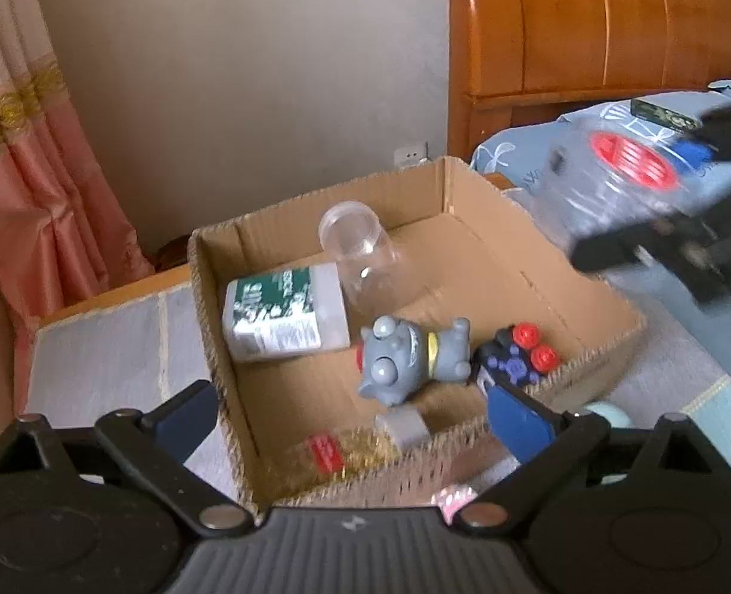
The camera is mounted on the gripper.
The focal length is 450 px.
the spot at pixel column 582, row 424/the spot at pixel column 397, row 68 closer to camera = spot at pixel column 582, row 424
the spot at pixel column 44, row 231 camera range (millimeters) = 483
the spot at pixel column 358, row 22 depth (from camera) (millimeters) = 757
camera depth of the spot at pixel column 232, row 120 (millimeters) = 804
